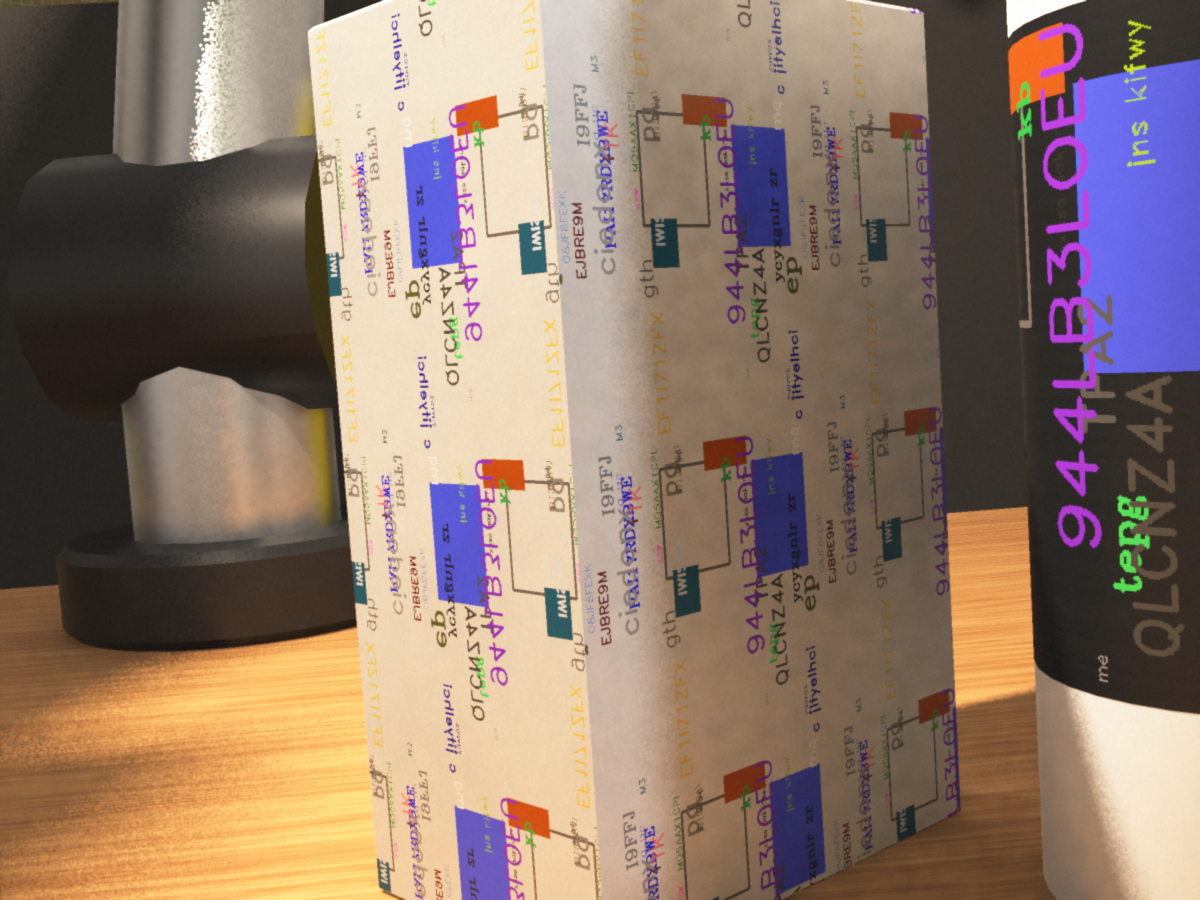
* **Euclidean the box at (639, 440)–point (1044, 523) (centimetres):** 7.2
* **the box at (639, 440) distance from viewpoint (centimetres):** 23.0
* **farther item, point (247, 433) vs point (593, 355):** point (247, 433)
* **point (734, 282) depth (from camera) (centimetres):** 24.5
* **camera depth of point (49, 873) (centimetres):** 29.7
